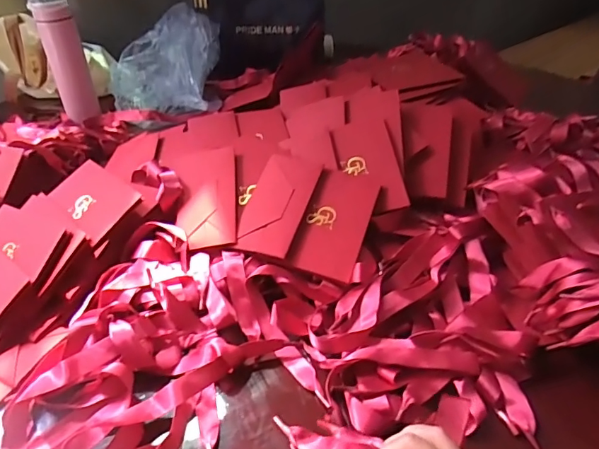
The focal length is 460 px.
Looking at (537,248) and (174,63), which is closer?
(537,248)

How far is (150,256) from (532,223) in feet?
1.298

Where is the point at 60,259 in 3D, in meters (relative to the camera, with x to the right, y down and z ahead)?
(-0.247, 0.036, 0.461)

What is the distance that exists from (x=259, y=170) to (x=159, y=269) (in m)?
0.176

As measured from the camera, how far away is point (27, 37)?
3.017ft

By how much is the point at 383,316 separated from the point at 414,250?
94mm

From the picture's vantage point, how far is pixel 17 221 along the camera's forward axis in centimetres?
52.1

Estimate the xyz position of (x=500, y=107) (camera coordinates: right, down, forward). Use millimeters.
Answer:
(358, -209, 853)

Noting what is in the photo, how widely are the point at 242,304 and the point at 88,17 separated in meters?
1.044

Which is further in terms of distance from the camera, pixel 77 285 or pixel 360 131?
pixel 360 131

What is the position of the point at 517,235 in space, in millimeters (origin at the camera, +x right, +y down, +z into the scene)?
(227, 12, 495)

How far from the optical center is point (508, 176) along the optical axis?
1.718 feet

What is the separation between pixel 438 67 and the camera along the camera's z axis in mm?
857

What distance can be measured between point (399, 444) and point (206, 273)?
277mm

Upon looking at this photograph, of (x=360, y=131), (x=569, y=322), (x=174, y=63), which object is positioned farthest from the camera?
(x=174, y=63)

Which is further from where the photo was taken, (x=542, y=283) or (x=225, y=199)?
(x=225, y=199)

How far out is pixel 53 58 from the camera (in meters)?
0.842

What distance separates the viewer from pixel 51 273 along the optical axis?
454mm

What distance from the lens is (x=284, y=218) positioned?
1.695ft

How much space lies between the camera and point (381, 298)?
0.469 metres

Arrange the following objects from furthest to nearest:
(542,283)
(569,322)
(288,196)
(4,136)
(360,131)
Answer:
(4,136) > (360,131) > (288,196) > (542,283) > (569,322)

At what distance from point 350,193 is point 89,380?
1.107 ft

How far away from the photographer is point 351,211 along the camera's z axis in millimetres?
528
